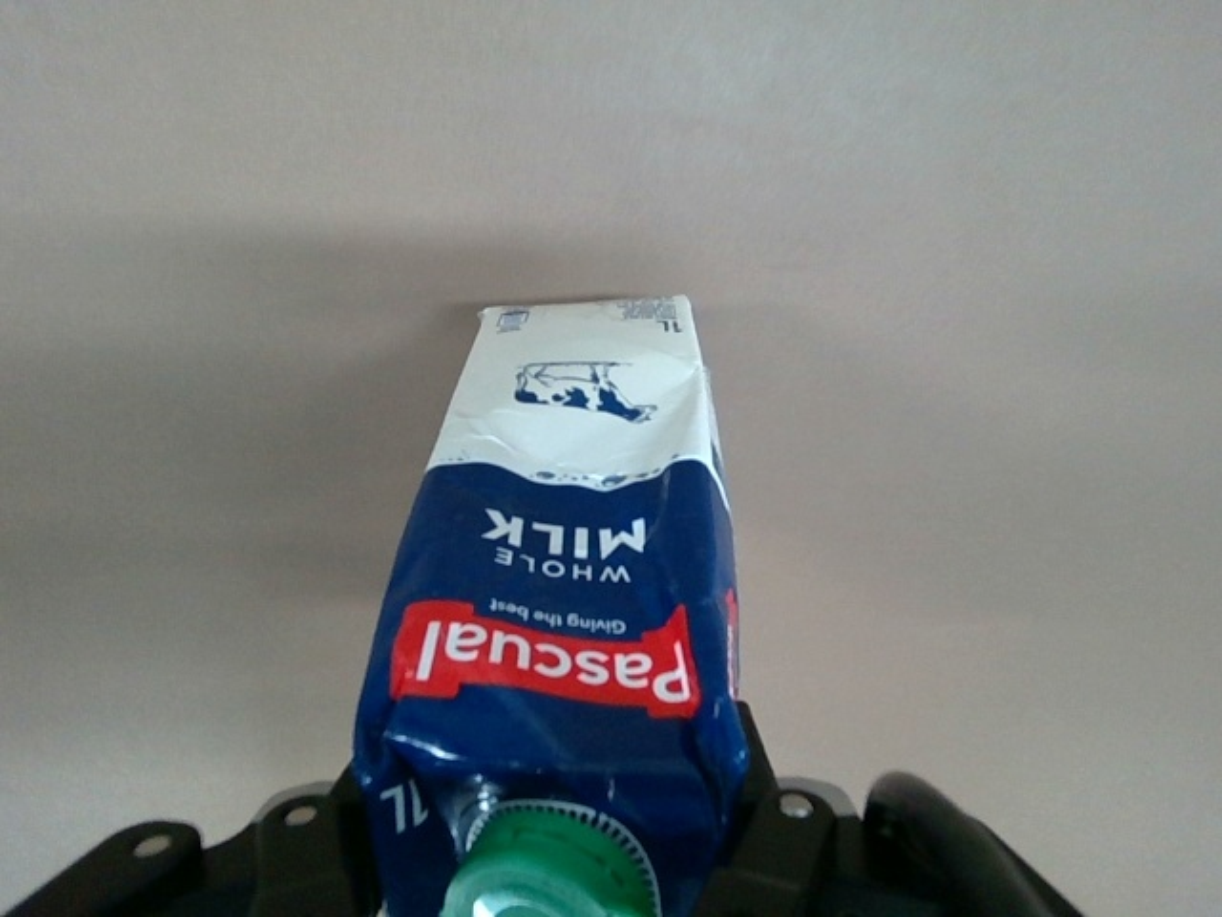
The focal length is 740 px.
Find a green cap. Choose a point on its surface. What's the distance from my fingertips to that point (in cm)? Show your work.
Where the fingertips would meet: pixel (567, 730), depth ≈ 16.4 cm
Green cap: pixel (537, 860), depth ≈ 10.6 cm
Forward = object depth − fingertip depth = 10.6 − 16.4 = -5.8 cm
Right of the fingertips ≈ 0.0 cm
Down from the fingertips ≈ -0.2 cm
Straight-line distance = √(forward² + right² + down²) = √((-5.8)² + 0.0² + (-0.2)²) = 5.8 cm
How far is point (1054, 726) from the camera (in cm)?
40.8
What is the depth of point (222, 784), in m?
0.405
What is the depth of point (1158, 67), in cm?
28.7
